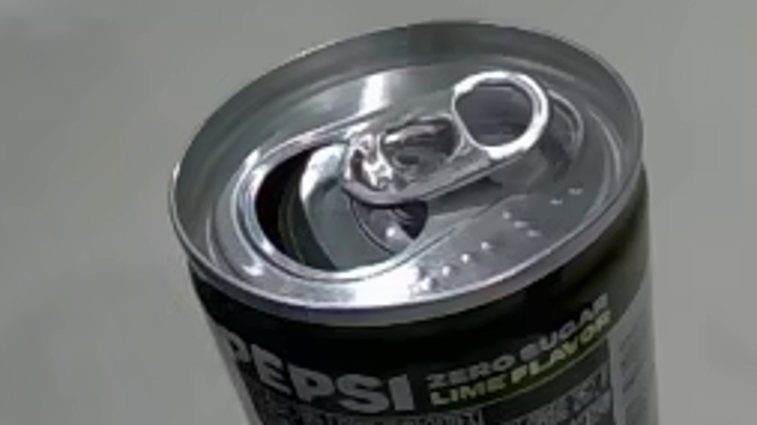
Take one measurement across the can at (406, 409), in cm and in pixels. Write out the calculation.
Real span ≈ 4.8 cm
Opposite edges: (251, 417), (655, 397)
Apparent span = √((655 - 251)² + (417 - 397)²) = 404 px
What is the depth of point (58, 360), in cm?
25.8
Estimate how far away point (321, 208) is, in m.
0.126
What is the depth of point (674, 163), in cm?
28.9
